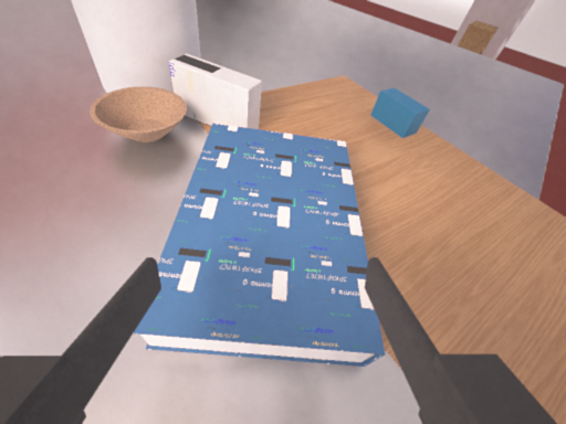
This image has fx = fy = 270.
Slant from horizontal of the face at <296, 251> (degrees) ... 0°
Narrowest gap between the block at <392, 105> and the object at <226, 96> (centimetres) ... 16.0 cm
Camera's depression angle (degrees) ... 49°
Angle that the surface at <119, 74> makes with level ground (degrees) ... 90°
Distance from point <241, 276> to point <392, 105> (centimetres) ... 29.0 cm
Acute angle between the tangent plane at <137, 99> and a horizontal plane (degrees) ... 49°
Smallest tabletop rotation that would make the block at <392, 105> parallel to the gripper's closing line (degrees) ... 56°
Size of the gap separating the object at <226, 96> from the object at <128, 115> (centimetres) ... 0.6 cm
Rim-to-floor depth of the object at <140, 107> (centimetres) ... 2.3 cm
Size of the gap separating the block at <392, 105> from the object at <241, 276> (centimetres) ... 11.4 cm
